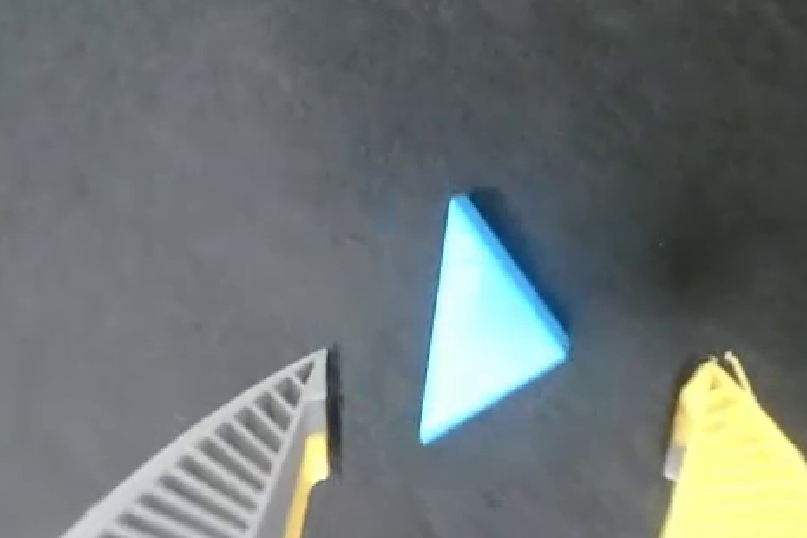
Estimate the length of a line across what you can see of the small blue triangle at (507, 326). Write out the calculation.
Actual span ~ 2.4 cm
Edge pixels: (435, 317), (568, 334)
Span in the image = sqrt((568 - 435)**2 + (334 - 317)**2) = 134 px
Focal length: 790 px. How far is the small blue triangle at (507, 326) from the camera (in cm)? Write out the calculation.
Distance from the camera = focal length * actual span / span in the image = 790 * 2.4 / 134 = 14.1 cm
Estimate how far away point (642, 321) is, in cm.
13.6
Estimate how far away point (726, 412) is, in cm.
11.0
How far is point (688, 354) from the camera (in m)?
0.134
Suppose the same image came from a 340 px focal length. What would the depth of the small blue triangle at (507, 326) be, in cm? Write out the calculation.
Distance from the camera = focal length * actual span / span in the image = 340 * 2.4 / 134 = 6.1 cm
